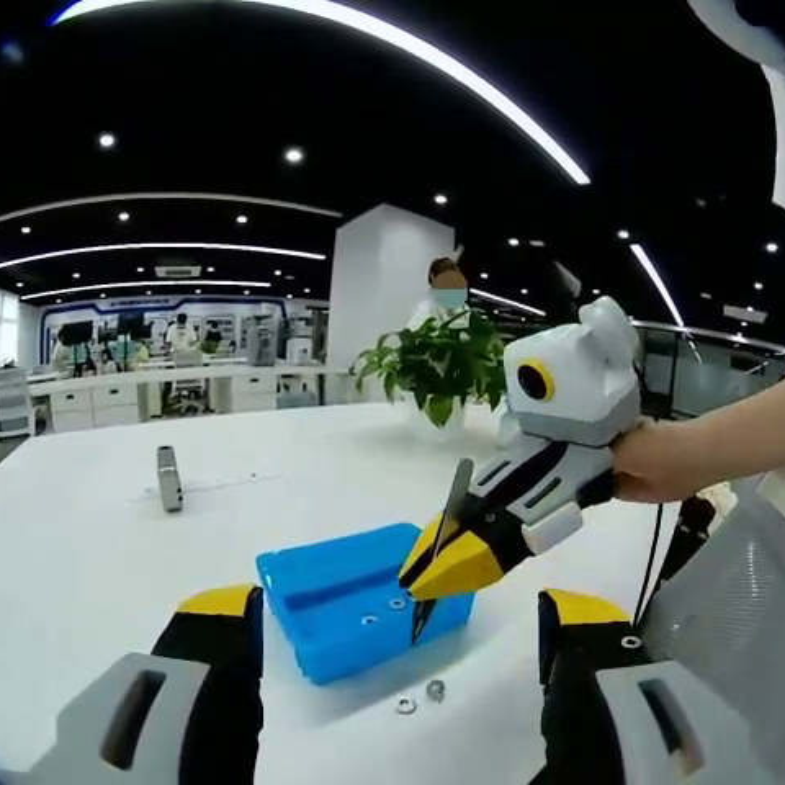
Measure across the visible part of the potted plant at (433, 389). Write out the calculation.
Real span ≈ 24.2 cm
Edge pixels: (421, 326), (441, 427)
Apparent span = √((441 - 421)² + (427 - 326)²) = 103 px
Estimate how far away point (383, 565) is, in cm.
33.6
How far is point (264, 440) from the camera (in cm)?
77.5
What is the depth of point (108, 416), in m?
1.73
